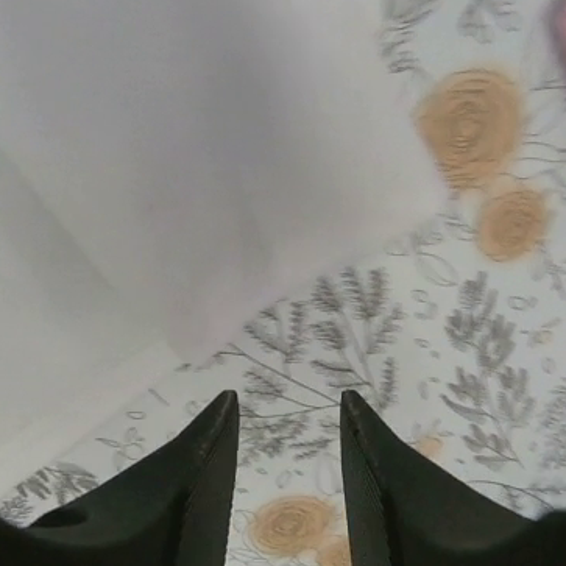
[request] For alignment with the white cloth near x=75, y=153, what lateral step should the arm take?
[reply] It comes to 0.061m to the left.
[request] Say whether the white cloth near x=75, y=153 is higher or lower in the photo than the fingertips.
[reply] In the photo, the white cloth near x=75, y=153 appears higher than the fingertips.
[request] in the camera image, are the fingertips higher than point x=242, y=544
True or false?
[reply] True.
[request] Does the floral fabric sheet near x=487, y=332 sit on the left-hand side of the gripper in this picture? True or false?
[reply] false
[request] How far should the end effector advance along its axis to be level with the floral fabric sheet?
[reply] The floral fabric sheet: 0.071m.
